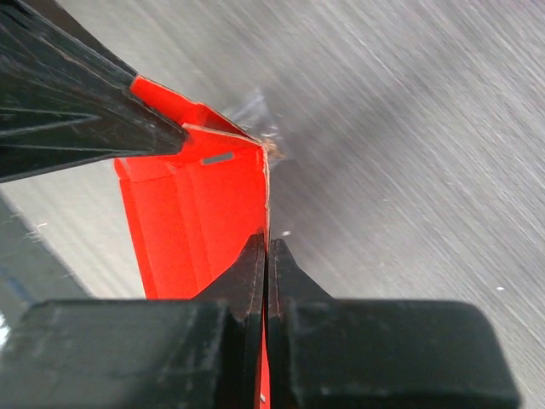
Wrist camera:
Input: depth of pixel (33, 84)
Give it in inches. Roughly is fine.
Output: 4 inches
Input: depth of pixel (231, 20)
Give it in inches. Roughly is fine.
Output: 10 inches
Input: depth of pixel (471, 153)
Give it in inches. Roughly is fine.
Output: 10 inches
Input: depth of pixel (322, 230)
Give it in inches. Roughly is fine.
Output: 11 inches
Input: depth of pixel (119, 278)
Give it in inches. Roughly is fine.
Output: 13 inches
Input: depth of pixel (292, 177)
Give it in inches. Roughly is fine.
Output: 11 inches
